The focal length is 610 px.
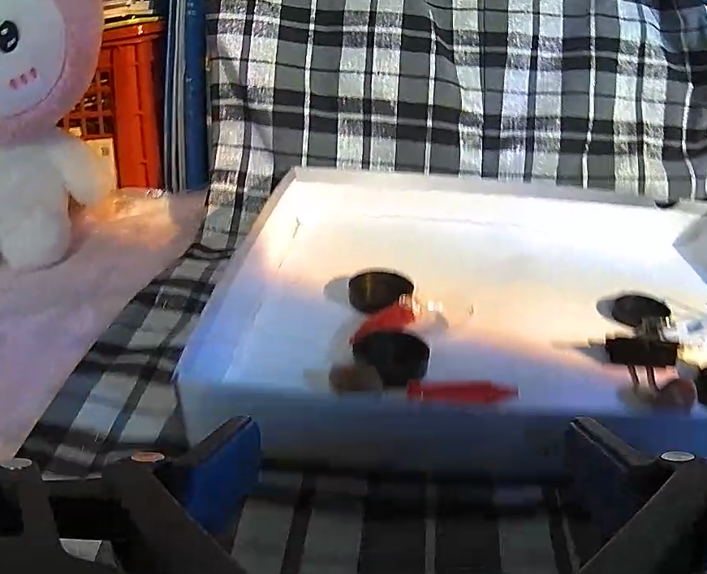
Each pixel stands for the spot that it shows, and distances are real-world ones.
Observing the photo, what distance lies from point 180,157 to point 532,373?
1.090 feet

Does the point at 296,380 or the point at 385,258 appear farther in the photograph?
the point at 385,258

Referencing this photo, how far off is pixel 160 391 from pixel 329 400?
0.09 m

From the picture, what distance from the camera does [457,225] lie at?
393mm

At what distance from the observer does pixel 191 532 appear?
0.07 metres

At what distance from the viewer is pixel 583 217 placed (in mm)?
385

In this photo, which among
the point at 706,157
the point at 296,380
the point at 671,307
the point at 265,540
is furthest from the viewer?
the point at 706,157

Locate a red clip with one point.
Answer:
[460, 390]

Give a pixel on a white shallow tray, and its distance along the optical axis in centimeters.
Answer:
(223,336), 25.4 centimeters

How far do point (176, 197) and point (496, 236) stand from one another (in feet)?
0.80

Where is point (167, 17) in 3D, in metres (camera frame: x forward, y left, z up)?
(0.427, 0.150, 0.209)

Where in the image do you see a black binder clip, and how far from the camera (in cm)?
(640, 351), 26.5 cm

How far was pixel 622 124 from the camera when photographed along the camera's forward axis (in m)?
0.40

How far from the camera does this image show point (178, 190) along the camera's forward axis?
18.79 inches

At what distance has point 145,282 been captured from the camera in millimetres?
343

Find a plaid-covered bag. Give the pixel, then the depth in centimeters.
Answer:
(460,35), 39.7 centimeters

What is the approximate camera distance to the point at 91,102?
433 millimetres

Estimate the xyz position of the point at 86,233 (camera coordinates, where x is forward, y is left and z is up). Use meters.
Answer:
(0.406, 0.193, 0.037)

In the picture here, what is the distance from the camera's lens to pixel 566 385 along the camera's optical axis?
259 mm

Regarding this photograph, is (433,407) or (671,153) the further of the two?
(671,153)

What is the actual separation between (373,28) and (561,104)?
0.14 meters
